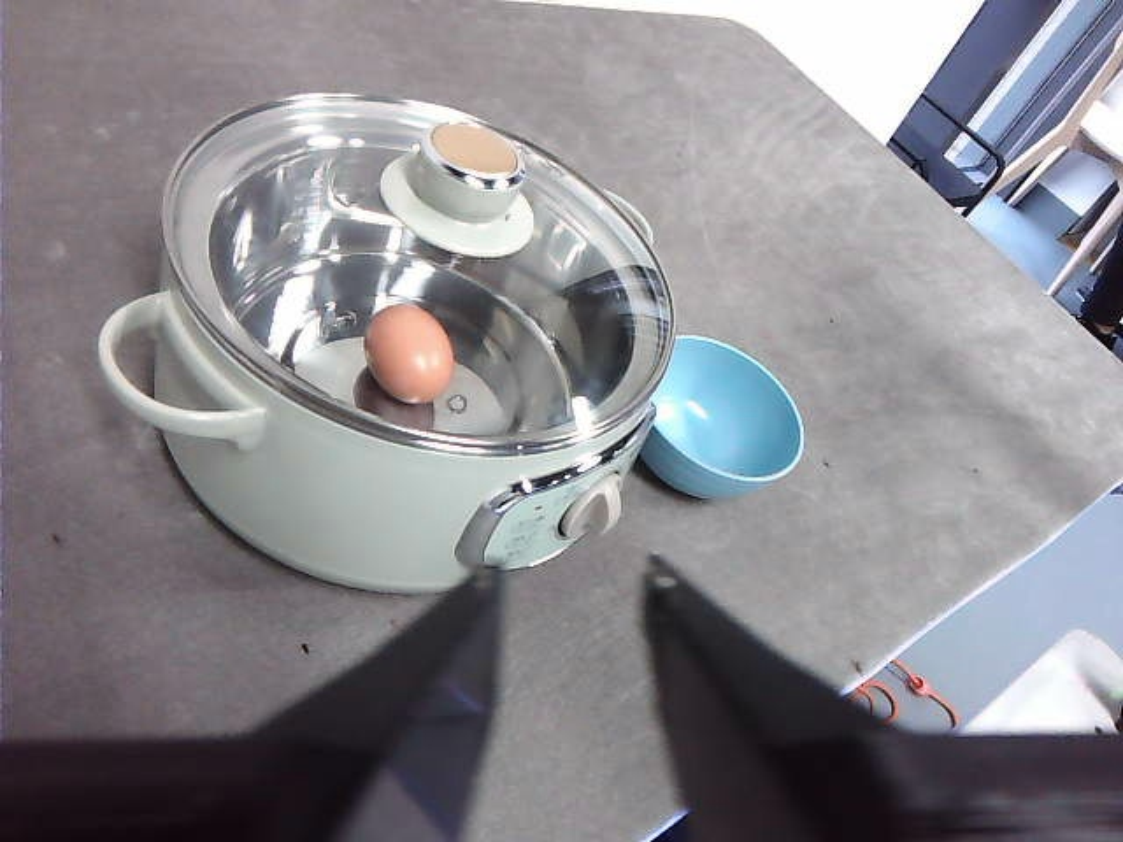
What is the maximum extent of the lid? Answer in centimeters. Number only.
23.1
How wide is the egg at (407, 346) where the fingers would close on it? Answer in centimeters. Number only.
4.9
